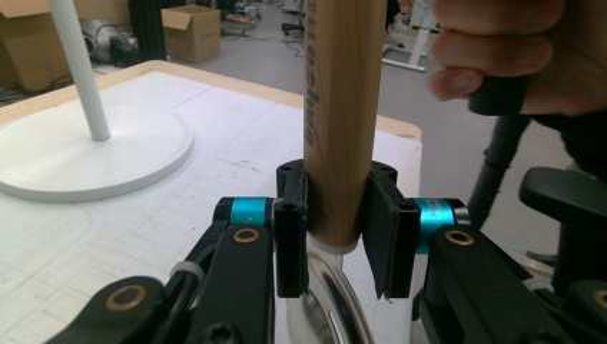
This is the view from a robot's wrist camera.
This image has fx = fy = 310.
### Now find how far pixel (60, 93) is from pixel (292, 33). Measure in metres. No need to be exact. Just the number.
3.6

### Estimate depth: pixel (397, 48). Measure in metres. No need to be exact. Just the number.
3.7

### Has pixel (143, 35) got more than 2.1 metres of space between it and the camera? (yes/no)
No

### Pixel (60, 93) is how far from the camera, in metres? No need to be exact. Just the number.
0.5

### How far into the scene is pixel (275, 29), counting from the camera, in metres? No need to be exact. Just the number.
3.8

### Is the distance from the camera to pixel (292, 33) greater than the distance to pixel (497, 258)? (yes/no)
Yes

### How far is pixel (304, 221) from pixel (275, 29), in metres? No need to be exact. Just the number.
4.2

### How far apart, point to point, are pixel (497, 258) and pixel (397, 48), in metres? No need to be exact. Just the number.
4.1

